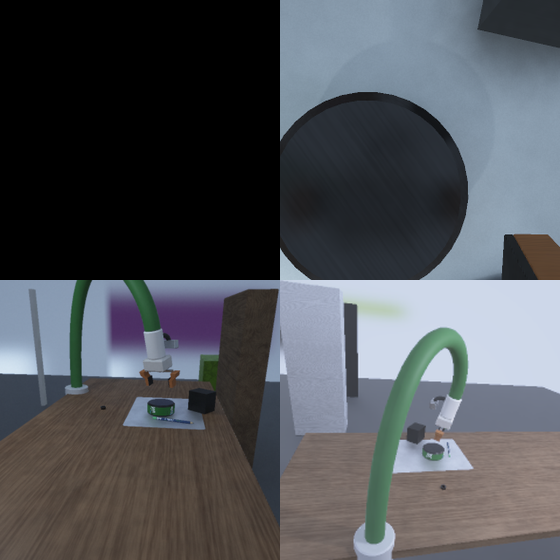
In the depth comparison of pixel (332, 38) and the can located at (366, 194), the closer one is the can located at (366, 194).
The photo places pixel (554, 93) at a depth of 0.199 m.
In camera coordinates, pixel (474, 74) has a depth of 0.195 m.
The distance from the camera to pixel (502, 193) comes out to 0.197 m.
The distance from the camera to pixel (401, 249) comes out to 0.157 m.
